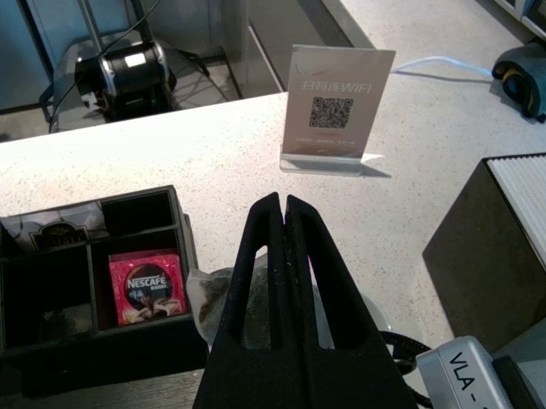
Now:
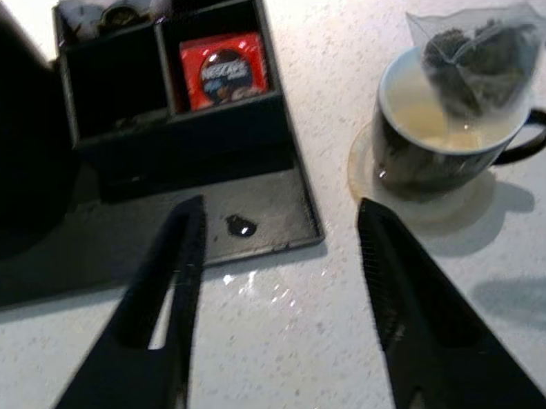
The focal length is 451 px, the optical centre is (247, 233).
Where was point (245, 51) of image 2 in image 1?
[166, 267]
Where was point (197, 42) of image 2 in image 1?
[124, 256]
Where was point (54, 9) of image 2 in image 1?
out of view
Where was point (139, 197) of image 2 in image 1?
[60, 392]
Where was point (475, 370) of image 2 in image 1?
on the gripper
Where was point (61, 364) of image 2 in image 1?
out of view
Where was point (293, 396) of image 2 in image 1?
out of view
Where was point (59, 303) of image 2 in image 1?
out of view
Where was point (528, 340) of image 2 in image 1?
out of view
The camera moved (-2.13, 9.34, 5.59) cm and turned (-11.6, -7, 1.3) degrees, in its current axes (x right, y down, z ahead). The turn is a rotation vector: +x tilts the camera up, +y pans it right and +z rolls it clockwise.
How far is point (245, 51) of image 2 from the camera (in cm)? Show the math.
In image 1: (166, 267)
Lens distortion: small
Corrected for the turn = (166, 267) rotated by (11.6, 7, -1.3) degrees = (222, 177)
Disparity in y = 177 − 51 = 126 px
Pixels from centre = 177 − 233 = -56 px
Depth = (focal length × move down − pixels from centre × move ahead) ÷ disparity = (451 × 9.34 − (-56) × 5.59) ÷ 126 = (4212.34 − (-313.04)) ÷ 126 = 4525.38 ÷ 126 = 35.9 cm
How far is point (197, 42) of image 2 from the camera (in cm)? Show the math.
In image 1: (124, 256)
Lens distortion: small
Corrected for the turn = (124, 256) rotated by (11.6, 7, -1.3) degrees = (180, 167)
Disparity in y = 167 − 42 = 125 px
Pixels from centre = 167 − 233 = -66 px
Depth = (focal length × move down − pixels from centre × move ahead) ÷ disparity = (451 × 9.34 − (-66) × 5.59) ÷ 125 = (4212.34 − (-368.94)) ÷ 125 = 4581.28 ÷ 125 = 36.7 cm
